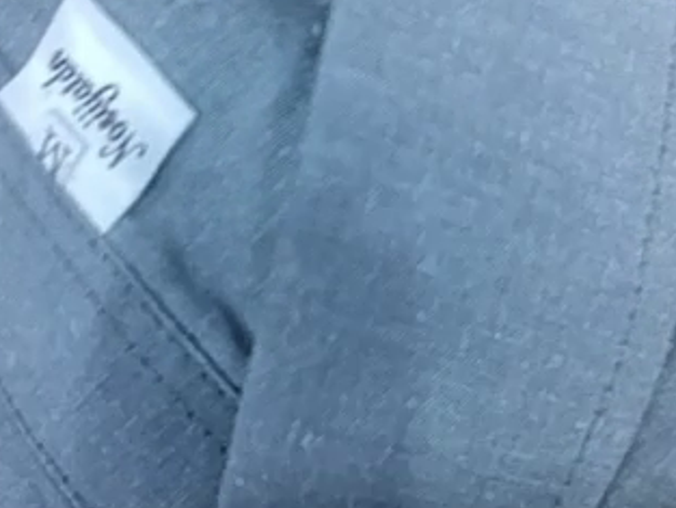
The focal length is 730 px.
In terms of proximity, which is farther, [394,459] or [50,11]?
[50,11]

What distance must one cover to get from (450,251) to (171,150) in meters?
0.041

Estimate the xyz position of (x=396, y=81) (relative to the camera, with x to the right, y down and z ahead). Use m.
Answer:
(0.007, -0.021, 0.087)

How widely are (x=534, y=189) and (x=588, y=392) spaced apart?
0.025 m

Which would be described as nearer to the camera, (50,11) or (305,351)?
(305,351)

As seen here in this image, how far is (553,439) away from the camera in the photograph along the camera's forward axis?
0.270 ft

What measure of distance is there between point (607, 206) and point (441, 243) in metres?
0.020

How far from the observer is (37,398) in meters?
0.097

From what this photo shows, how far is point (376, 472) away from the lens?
8.4 centimetres

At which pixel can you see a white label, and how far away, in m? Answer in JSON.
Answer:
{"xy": [96, 107], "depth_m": 0.101}

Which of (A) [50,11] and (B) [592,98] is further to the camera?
(A) [50,11]

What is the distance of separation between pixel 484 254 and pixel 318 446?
3.0 cm

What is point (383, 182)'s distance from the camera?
0.086 m

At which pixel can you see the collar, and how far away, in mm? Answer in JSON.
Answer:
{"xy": [469, 219], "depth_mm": 85}

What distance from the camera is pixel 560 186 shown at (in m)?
0.083

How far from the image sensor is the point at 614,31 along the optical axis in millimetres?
84

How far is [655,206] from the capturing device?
8.2 centimetres

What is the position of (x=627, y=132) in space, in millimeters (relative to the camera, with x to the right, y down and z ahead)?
(35, -15, 83)

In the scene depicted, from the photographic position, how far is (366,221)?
0.086 metres
